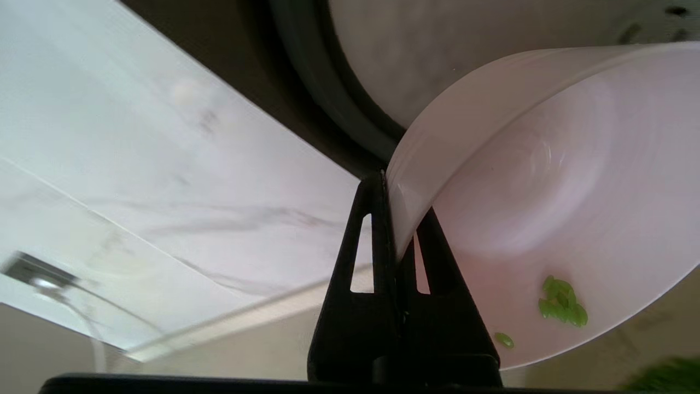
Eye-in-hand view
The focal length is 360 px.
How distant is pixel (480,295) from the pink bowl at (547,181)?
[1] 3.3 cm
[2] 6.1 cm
[2]
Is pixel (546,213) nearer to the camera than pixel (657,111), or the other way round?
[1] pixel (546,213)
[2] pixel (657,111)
[2]
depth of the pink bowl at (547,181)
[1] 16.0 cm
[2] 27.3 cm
[1]
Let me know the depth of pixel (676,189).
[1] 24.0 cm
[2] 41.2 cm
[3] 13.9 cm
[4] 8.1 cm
[3]
